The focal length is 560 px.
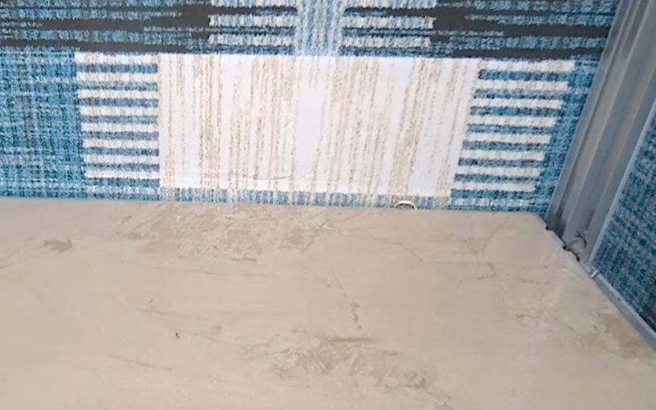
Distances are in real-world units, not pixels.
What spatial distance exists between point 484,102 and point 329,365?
278 millimetres

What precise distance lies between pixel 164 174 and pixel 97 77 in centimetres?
9.8

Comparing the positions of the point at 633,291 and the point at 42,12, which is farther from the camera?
the point at 633,291

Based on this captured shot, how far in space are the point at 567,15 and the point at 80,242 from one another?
0.399 meters

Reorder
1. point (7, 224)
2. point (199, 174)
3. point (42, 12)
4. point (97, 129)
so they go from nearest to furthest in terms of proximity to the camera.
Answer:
point (7, 224)
point (42, 12)
point (97, 129)
point (199, 174)

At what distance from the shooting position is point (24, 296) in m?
0.325

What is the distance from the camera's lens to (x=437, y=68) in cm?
49.7

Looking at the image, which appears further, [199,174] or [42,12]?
[199,174]

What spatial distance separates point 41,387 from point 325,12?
0.335 m

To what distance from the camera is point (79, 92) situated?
45.2 cm

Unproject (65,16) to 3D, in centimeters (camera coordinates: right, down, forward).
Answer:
(-21.1, -14.4, 42.8)

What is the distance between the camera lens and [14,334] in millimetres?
295

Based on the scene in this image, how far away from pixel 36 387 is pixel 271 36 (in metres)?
0.311

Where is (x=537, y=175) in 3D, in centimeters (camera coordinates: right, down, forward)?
(16.9, -2.1, 54.9)

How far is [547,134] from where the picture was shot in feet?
1.748

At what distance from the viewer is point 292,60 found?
0.475m

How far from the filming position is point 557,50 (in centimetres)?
50.5

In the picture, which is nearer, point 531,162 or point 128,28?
point 128,28

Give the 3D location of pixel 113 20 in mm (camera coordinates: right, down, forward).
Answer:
(-173, -140, 436)

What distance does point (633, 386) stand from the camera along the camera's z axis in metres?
0.349

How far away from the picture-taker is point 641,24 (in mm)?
488

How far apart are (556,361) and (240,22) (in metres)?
0.310

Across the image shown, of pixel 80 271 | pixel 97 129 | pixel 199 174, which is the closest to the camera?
pixel 80 271
